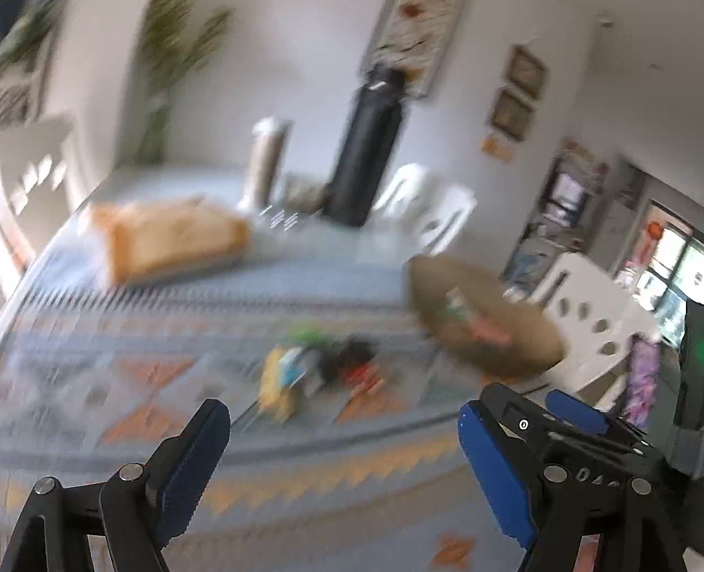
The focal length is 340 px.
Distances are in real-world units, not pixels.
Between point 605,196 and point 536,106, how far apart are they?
159.63 inches

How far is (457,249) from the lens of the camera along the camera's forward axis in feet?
5.228

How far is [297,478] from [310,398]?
0.086 m

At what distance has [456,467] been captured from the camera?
26.5 cm

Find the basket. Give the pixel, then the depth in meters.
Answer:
[486, 324], 0.468 meters

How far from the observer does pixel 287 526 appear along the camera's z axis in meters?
0.177

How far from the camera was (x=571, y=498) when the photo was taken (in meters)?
0.057

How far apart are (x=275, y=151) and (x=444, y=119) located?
853 mm

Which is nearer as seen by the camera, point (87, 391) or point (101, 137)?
point (87, 391)

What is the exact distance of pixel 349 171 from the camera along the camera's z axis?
2.275 ft

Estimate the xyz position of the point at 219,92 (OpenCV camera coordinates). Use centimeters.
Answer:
(-38.0, -57.9, 82.2)

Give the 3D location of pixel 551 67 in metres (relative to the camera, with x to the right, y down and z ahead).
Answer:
(0.979, -1.094, 1.178)

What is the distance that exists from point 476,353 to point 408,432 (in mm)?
123

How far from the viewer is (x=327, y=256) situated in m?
0.576

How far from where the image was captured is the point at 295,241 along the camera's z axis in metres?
0.591

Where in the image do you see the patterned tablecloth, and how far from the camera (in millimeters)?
(71, 384), 198 millimeters

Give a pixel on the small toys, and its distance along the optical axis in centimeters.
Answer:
(322, 365), 29.3 centimeters

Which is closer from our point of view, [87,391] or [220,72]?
[87,391]

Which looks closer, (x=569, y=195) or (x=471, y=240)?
(x=471, y=240)

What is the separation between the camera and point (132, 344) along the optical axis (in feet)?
0.867
